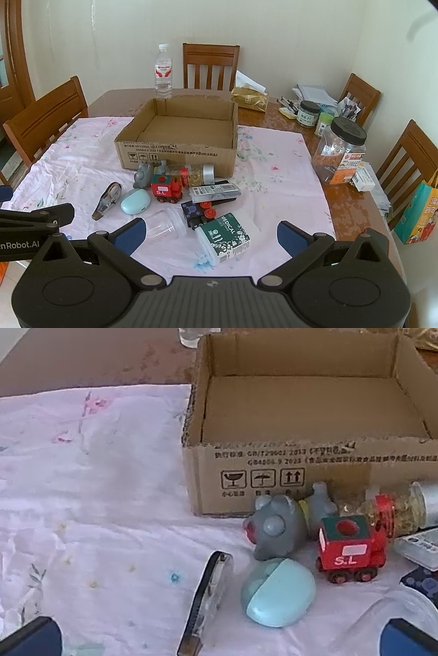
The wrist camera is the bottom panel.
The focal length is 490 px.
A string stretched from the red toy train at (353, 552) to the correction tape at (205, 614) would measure one hundred seventeen millimetres.
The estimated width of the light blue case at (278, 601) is fifty-one millimetres.
